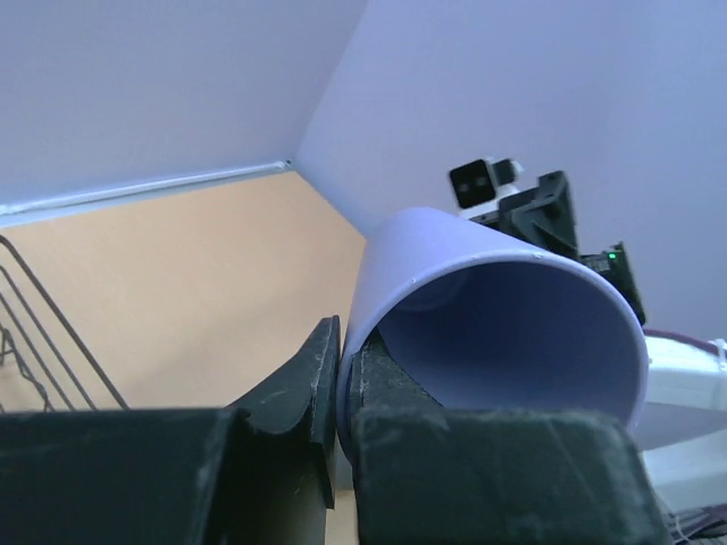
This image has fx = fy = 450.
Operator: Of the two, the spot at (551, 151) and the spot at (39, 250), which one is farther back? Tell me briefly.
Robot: Farther: the spot at (551, 151)
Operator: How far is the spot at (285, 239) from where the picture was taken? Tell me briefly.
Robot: 79.7 centimeters or so.
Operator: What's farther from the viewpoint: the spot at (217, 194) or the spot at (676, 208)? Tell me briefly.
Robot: The farther one is the spot at (217, 194).
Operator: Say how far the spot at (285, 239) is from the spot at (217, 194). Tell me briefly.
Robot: 14.3 centimeters or so.
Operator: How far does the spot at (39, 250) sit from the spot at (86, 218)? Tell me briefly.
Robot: Around 8.6 centimeters.
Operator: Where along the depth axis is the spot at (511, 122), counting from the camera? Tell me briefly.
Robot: The camera is 73.2 centimeters from the spot at (511, 122).
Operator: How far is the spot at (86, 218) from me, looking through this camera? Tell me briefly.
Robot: 61.3 centimeters, roughly.
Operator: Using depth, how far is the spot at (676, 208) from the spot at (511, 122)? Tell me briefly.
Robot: Somewhere around 27.9 centimeters.
